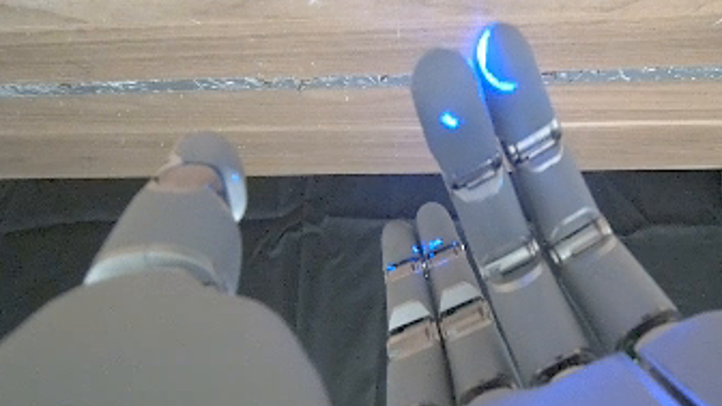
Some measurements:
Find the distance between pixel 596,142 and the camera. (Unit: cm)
Pixel 596,142 sits about 44.0 centimeters away.
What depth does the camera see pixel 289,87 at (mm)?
Approximately 372 millimeters.
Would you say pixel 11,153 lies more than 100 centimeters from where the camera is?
no
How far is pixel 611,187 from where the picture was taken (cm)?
Its depth is about 53.6 centimeters.
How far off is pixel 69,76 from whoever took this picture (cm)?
Somewhere near 38.7 centimeters.
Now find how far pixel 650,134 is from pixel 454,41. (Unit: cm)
Just about 23.9 centimeters.
